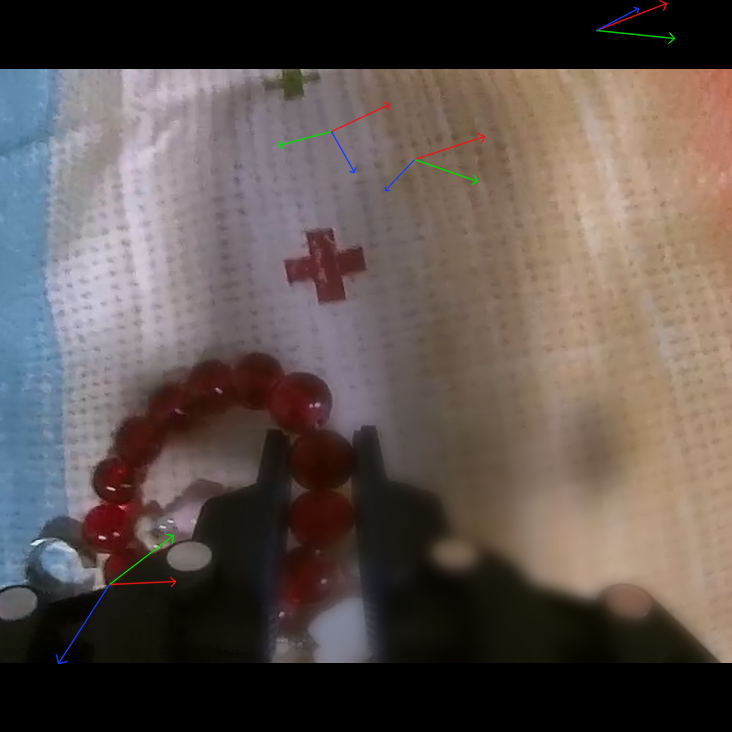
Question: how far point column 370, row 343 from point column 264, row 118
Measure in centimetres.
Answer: 7.4 cm.

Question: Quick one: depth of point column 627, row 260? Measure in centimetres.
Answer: 13.7 cm.

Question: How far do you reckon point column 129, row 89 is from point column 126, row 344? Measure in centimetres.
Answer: 8.6 cm.

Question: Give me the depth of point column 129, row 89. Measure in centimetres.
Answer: 15.7 cm.

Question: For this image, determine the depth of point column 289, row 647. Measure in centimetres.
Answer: 13.1 cm.

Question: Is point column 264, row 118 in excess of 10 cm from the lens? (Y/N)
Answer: Y.

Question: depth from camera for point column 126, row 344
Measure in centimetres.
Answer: 14.7 cm.

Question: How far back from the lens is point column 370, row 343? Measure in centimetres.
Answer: 14.1 cm.

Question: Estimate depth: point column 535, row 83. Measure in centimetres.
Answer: 14.5 cm.

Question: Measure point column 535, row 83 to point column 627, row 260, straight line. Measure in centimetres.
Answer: 5.9 cm.

